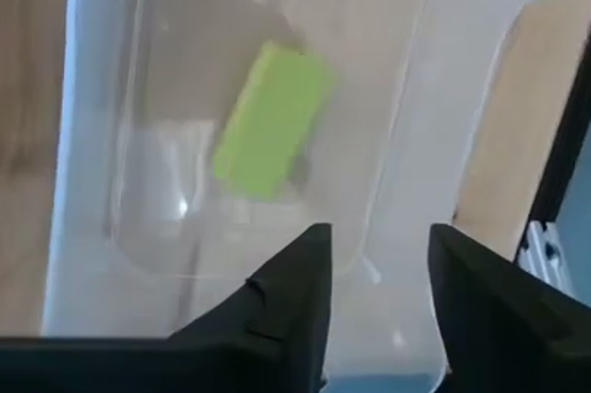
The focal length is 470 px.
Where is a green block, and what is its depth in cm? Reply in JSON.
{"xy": [271, 118], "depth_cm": 20.8}
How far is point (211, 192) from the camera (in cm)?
21.0
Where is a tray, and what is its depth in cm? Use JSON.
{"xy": [96, 118], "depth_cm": 18.6}
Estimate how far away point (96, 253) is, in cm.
20.3
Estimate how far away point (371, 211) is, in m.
0.24
